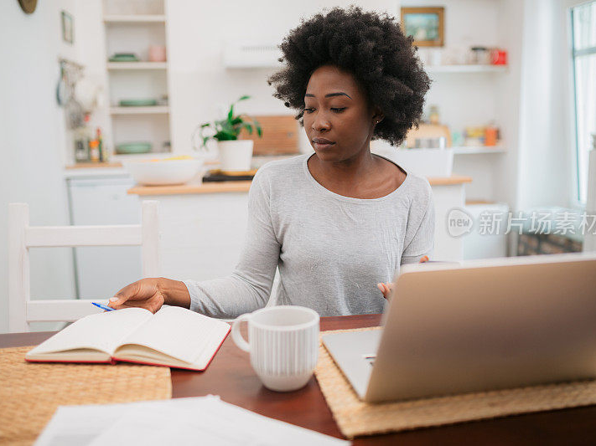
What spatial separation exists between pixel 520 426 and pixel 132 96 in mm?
4381

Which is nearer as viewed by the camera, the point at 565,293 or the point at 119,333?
the point at 565,293

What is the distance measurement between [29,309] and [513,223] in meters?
3.58

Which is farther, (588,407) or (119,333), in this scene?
(119,333)

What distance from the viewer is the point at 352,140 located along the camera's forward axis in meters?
1.19

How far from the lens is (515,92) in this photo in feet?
12.8

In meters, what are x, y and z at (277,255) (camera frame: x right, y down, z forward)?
(-0.05, 0.08, 1.28)

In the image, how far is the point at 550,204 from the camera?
4022 millimetres

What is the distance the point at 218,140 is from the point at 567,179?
9.39 feet

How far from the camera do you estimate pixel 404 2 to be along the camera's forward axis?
405 cm

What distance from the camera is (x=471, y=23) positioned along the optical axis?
4.16m

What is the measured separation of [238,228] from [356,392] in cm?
167

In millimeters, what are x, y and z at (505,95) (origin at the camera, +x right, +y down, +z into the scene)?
(1641, -1010, 4096)

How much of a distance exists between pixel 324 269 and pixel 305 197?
0.18m

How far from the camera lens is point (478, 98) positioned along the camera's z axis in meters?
4.28

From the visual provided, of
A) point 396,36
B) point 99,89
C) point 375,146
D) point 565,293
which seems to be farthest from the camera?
point 99,89

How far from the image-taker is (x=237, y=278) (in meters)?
1.20

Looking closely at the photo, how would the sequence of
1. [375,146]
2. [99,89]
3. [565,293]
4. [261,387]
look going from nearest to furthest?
[565,293] < [261,387] < [375,146] < [99,89]

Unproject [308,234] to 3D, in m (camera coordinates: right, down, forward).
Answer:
(0.03, 0.03, 1.22)

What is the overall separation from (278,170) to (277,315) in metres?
0.63

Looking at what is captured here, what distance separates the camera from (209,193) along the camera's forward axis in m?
2.26

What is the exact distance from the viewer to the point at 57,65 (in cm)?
344

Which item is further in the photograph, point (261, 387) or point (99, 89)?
point (99, 89)
